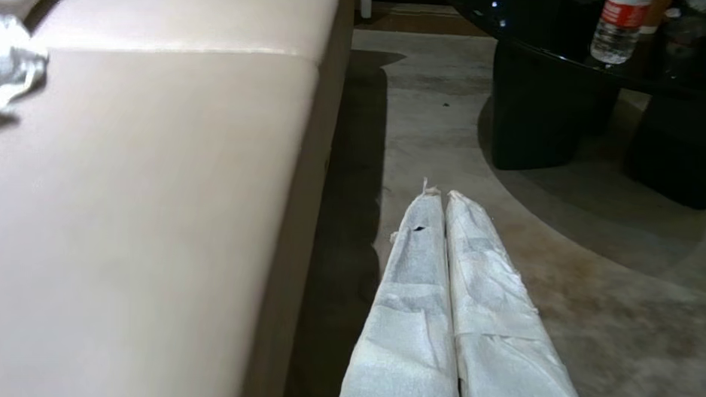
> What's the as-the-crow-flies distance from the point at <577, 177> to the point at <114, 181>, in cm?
111.5 centimeters
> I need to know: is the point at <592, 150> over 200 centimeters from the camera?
No
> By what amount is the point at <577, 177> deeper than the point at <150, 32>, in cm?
37.2 centimeters
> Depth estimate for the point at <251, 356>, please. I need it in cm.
40.4 centimeters
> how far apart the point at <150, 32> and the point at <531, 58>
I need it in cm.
75.0 centimeters
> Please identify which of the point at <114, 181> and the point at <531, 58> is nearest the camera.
The point at <114, 181>
